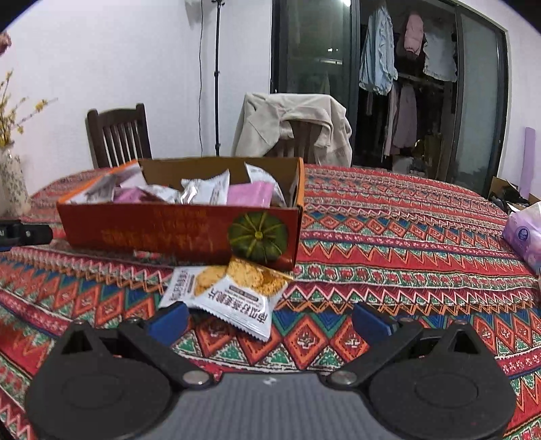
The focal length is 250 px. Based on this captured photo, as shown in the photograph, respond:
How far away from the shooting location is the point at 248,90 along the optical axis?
5.277 feet

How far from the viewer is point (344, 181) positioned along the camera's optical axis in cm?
53.6

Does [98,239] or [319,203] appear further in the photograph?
[319,203]

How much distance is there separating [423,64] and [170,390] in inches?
130.91

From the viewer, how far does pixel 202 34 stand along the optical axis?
4.190 feet

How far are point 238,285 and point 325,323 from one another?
0.08 metres

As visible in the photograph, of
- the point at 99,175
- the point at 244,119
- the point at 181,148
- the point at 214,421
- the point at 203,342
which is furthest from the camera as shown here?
the point at 181,148

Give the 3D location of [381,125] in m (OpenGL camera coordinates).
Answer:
(1.386, 1.496, -2.687)

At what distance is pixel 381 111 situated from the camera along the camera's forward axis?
102.14 inches

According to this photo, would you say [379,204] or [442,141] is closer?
[379,204]

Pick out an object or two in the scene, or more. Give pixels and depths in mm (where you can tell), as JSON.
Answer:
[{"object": "lamp stand", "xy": [216, 78], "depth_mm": 1479}, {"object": "orange cardboard box", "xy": [152, 233], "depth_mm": 250}, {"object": "beige jacket", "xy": [286, 126], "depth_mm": 1087}, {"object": "purple tissue pack", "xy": [523, 233]}]

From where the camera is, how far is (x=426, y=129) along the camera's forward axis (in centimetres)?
287.3

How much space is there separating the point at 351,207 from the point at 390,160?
3368 mm

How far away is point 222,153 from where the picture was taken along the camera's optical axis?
5.915 feet

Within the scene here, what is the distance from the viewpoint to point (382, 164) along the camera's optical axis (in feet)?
10.23

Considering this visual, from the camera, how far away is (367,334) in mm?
103

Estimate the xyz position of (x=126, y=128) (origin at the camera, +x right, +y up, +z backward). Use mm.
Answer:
(-672, 537, -936)

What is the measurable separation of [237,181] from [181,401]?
0.42m
